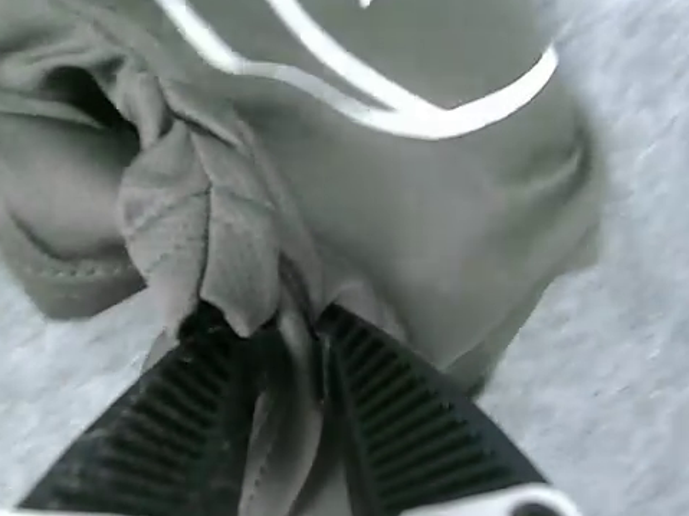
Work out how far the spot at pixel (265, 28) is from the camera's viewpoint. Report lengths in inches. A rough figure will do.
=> 6 in, roughly.
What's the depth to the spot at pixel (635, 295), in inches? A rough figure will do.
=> That's 7 in.
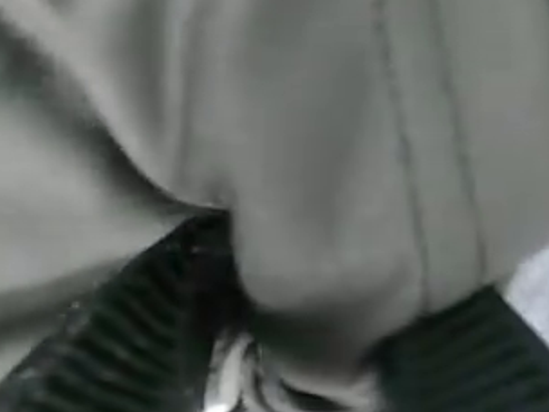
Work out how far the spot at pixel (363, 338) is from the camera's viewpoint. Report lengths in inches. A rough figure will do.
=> 4 in, roughly.
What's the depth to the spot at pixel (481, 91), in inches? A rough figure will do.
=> That's 4 in.
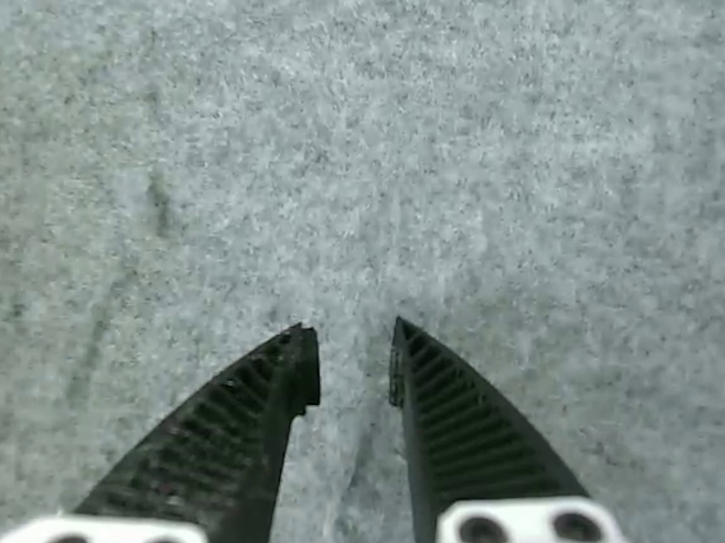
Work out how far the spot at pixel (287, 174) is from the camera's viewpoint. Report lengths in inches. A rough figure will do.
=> 6 in, roughly.
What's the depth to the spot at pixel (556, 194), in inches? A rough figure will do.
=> That's 6 in.
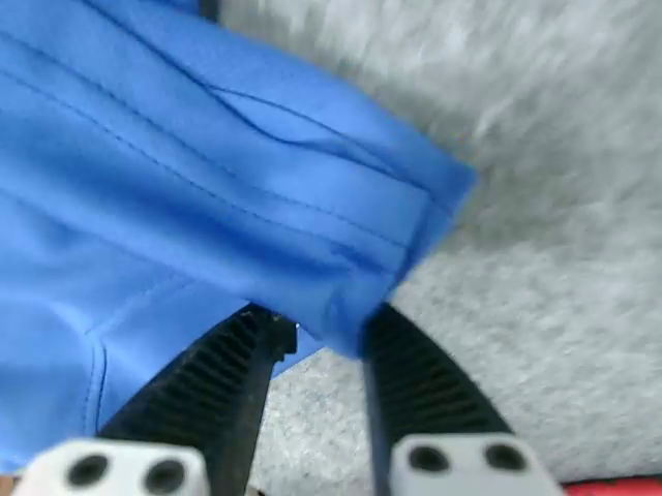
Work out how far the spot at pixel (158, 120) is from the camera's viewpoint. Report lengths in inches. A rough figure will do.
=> 4 in, roughly.
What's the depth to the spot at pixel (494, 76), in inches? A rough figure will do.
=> That's 4 in.
